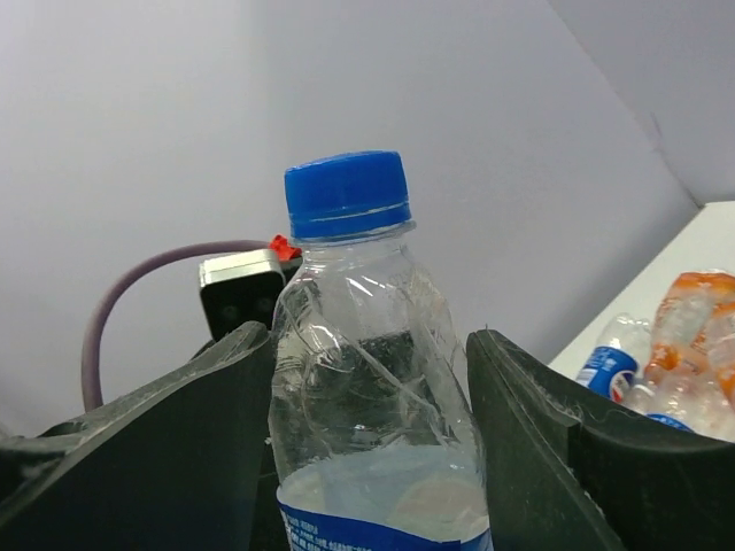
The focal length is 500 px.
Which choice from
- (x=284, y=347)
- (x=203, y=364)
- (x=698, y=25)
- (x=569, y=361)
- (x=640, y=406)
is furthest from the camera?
(x=569, y=361)

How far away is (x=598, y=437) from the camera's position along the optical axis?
6.5cm

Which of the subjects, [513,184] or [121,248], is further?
[513,184]

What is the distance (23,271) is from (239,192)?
308 mm

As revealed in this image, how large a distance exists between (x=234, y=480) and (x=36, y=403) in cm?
75.4

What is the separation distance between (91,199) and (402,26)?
513 millimetres

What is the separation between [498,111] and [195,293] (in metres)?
0.538

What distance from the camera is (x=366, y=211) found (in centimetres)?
12.0

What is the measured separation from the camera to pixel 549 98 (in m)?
0.793

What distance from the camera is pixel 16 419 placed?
0.698m

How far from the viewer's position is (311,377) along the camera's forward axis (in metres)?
0.124

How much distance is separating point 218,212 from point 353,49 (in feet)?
1.023

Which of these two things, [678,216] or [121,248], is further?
[678,216]

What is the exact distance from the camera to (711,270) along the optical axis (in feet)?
2.004

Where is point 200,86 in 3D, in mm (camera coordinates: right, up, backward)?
(-235, 266, -706)

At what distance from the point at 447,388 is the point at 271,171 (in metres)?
0.650

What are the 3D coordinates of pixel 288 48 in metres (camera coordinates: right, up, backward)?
(-0.114, 0.328, -0.723)

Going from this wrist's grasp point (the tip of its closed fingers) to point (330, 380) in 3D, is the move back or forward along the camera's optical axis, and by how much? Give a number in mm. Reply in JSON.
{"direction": "back", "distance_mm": 27}

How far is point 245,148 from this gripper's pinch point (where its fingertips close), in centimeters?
63.1

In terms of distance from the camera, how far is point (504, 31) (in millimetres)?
774

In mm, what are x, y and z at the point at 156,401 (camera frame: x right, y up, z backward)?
(-36, -22, -87)

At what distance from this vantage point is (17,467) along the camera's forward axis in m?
0.045

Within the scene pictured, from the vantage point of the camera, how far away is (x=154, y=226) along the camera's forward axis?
2.323 feet

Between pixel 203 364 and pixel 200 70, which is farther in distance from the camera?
pixel 200 70

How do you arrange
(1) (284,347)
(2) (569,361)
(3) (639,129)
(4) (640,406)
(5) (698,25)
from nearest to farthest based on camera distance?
(1) (284,347) → (4) (640,406) → (5) (698,25) → (2) (569,361) → (3) (639,129)

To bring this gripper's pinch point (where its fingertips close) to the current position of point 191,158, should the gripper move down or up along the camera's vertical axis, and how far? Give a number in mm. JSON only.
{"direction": "up", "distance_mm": 182}

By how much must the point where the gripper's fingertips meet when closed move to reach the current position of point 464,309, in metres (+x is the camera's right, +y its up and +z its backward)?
(0.154, -0.036, -0.645)
